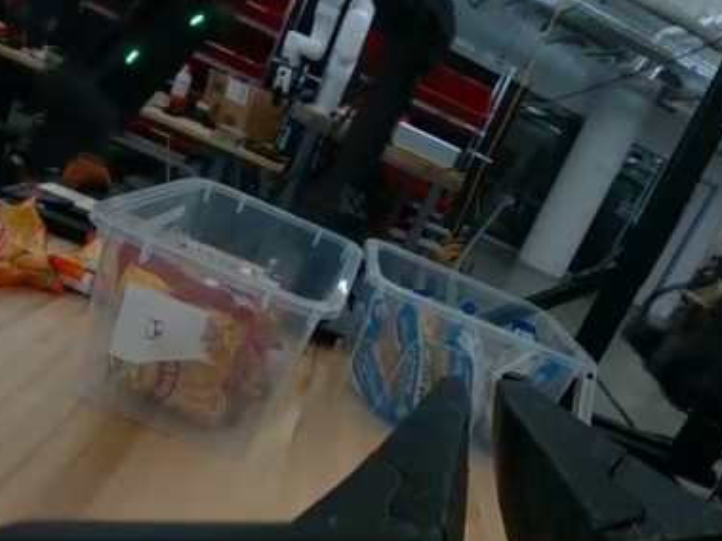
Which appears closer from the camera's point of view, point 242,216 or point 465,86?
point 242,216

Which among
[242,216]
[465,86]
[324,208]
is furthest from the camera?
[465,86]

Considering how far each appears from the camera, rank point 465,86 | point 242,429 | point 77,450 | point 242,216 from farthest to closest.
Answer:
point 465,86 > point 242,216 > point 242,429 > point 77,450

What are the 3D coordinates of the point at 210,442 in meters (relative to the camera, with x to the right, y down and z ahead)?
(-0.120, 0.140, 0.507)

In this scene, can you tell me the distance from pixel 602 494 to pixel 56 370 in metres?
0.54

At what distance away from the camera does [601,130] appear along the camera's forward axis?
5.31 m

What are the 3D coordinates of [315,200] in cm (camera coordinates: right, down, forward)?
(-5.2, -8.2, 75.0)

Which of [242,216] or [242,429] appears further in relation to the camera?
[242,216]

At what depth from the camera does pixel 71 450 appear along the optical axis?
44.1cm

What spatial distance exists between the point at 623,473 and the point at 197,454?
0.47 m

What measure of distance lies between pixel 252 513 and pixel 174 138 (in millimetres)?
2881

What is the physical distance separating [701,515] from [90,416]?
0.50 m

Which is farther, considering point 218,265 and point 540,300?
point 540,300

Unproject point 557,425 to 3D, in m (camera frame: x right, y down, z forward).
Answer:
(0.027, 0.021, 0.080)

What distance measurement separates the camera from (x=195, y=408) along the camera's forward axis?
494mm

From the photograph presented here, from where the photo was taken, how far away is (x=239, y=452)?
509 mm

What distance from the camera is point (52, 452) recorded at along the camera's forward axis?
43.2 centimetres

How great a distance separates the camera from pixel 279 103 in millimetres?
3036

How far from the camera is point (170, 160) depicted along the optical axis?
3254mm

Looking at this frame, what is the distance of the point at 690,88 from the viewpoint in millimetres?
5257

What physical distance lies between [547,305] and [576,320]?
0.06m

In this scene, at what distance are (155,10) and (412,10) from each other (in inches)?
11.42

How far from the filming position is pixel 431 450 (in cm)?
7.4
